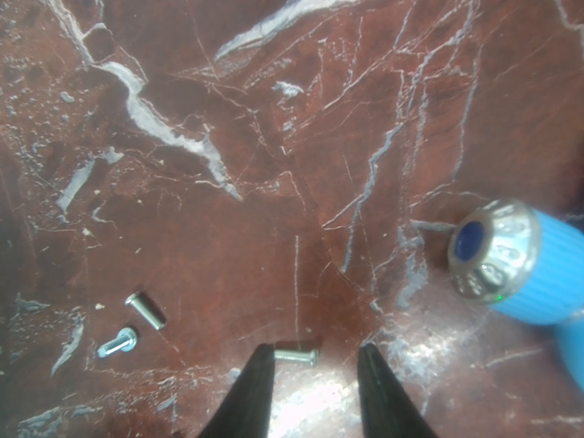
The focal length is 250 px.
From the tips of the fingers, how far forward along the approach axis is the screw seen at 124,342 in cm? ~2.5 cm.
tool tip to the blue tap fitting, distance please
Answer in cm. ~7.7 cm.
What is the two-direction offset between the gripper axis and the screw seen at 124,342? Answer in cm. Left by 10.1 cm, then down by 2.7 cm.
